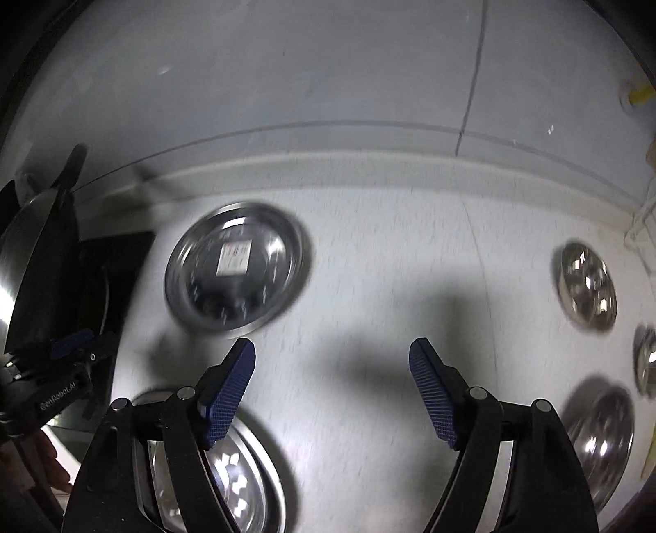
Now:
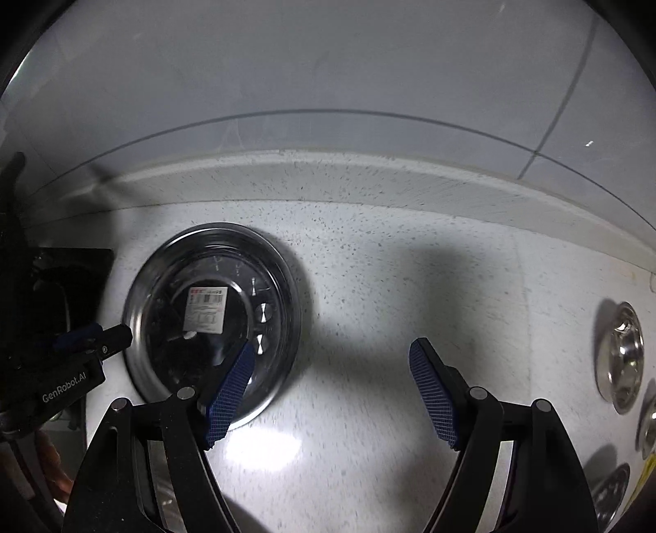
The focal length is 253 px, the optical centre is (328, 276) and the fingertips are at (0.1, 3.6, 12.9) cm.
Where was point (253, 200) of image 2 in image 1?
[267, 188]
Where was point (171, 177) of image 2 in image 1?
[205, 174]
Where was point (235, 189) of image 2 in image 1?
[254, 181]
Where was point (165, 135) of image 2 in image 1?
[197, 145]
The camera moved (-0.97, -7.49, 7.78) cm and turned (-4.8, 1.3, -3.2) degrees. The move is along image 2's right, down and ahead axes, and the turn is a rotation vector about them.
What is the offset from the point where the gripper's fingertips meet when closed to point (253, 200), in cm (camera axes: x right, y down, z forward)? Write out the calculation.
Same point in image 1: (267, 188)
Lens distortion: too large to triangulate
Estimated depth ≈ 22.6 cm
Right of the camera ≈ -7.2 cm
Down from the camera ≈ -7.2 cm
Offset = (right, down, depth) - fingertips = (-7.2, -7.2, 22.6) - (0.1, 3.6, 12.9) = (-7.3, -10.8, 9.7) cm
Between the fingers? no
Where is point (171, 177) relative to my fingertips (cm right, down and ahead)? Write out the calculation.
Same point in image 1: (205, 174)
Lens distortion: too large to triangulate
Estimated depth ≈ 19.6 cm
Right of the camera ≈ -15.2 cm
Down from the camera ≈ -9.5 cm
Offset = (right, down, depth) - fingertips = (-15.2, -9.5, 19.6) - (0.1, 3.6, 12.9) = (-15.3, -13.1, 6.7) cm
Between the fingers? no
